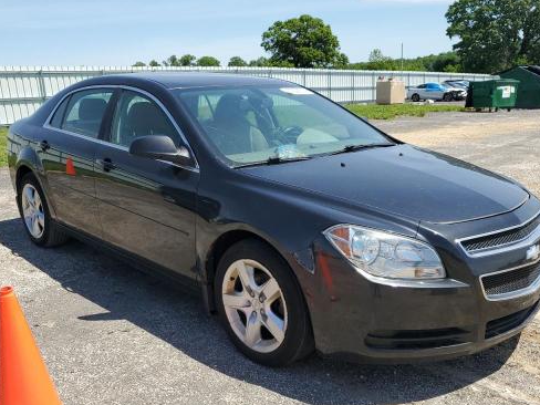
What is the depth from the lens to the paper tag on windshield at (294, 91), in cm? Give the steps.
Opposite edges: (280, 91), (311, 91)
True size parallel to the image plane ≈ 25.1 cm
Size in pixels = 311 - 280 = 31 px
Focal length ≈ 570 px
Distance = focal length * true size / size in pixels = 570 * 25.1 / 31 = 461.5 cm
